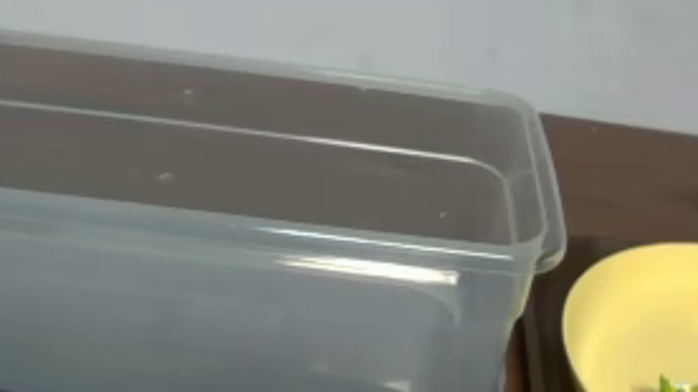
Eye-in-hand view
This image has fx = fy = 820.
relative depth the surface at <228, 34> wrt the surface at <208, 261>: 0.342 metres
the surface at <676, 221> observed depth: 0.482 metres
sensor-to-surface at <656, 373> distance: 0.358 metres
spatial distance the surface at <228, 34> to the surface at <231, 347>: 0.361 metres
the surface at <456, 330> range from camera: 0.282 metres
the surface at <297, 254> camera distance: 0.267 metres
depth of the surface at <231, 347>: 0.303 metres
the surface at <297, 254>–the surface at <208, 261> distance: 0.031 metres
